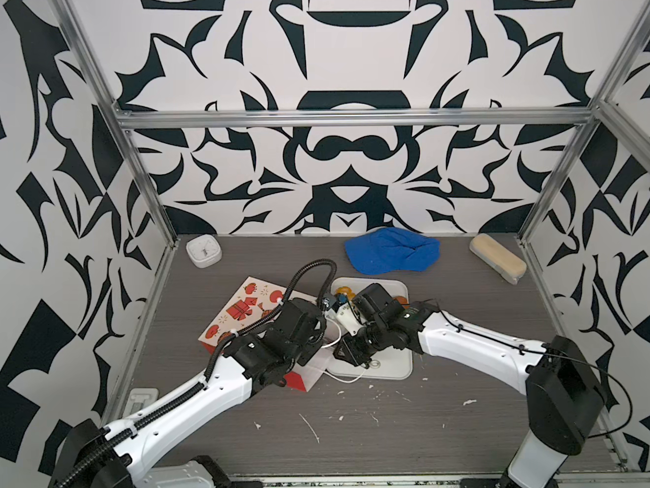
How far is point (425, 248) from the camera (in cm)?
115.5
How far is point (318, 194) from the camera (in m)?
1.16
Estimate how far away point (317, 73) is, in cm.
89.2
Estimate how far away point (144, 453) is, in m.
0.42
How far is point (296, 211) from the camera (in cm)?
119.3
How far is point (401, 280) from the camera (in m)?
1.11
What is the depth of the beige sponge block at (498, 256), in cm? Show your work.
Opposite edges: (473, 236), (523, 277)
Real span ~ 18.9 cm
Span in the image = sqrt((523 - 473)**2 + (277 - 236)**2) = 65 px
Focal length ~ 370 px
Depth = focal length * real span / span in the image = 370 * 18.9 / 65 = 107.6 cm
